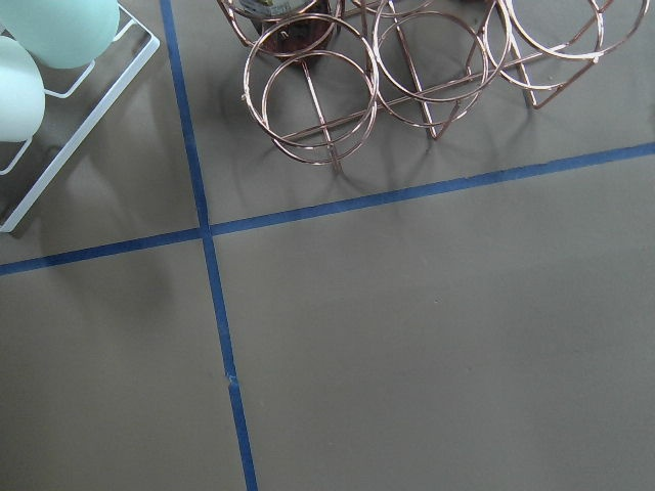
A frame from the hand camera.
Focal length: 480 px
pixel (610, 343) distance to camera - 40.1cm.
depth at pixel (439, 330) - 41.1cm.
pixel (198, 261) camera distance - 42.6cm.
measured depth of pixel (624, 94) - 40.1cm.
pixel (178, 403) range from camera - 42.7cm.
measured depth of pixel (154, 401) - 42.9cm.
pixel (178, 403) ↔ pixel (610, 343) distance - 37.8cm.
